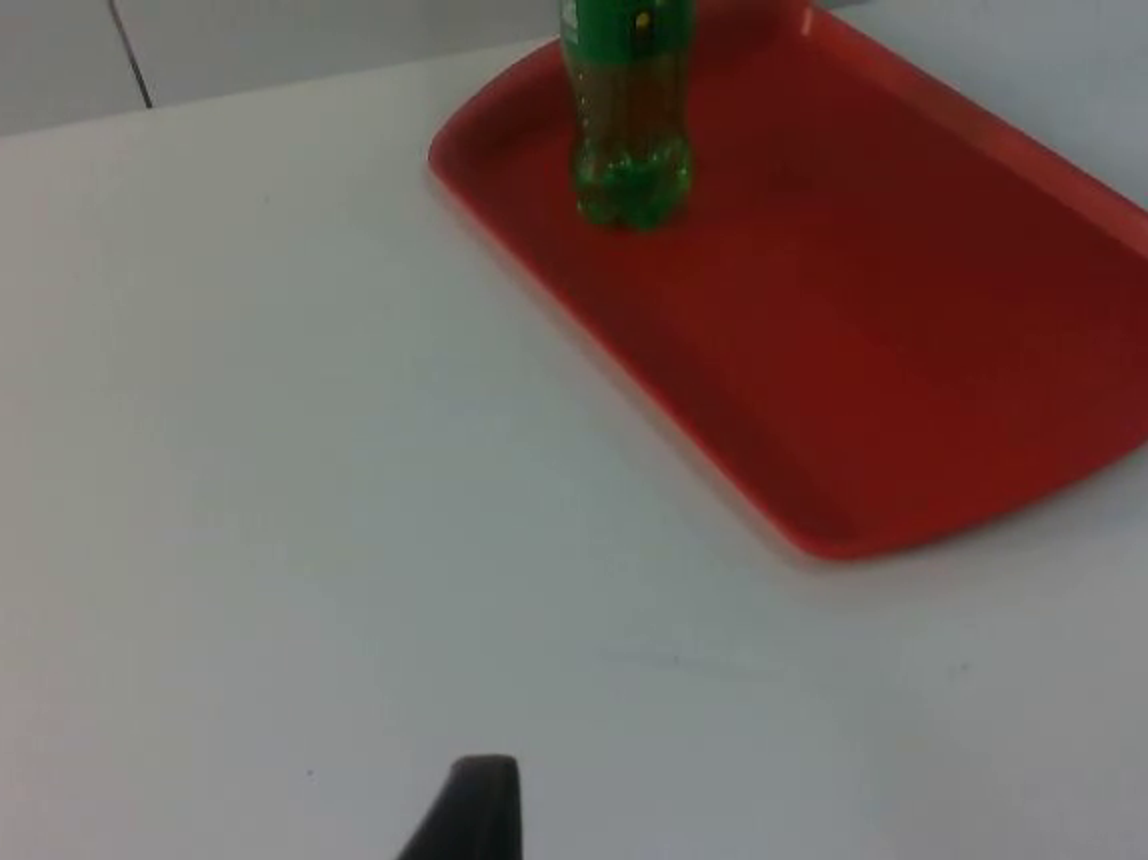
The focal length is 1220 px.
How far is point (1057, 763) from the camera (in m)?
0.425
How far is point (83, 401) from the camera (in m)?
0.565
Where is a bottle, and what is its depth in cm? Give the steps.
Location: (627, 49)
Endpoints: (579, 115), (685, 115)
Size in the image = 685 - 579 = 106 px
True size ≈ 5.0 cm
Distance from the camera = focal length * true size / size in the image = 1220 * 5.0 / 106 = 57.5 cm
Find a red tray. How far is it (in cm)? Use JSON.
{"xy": [901, 319], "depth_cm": 56.4}
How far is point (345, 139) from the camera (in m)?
0.685
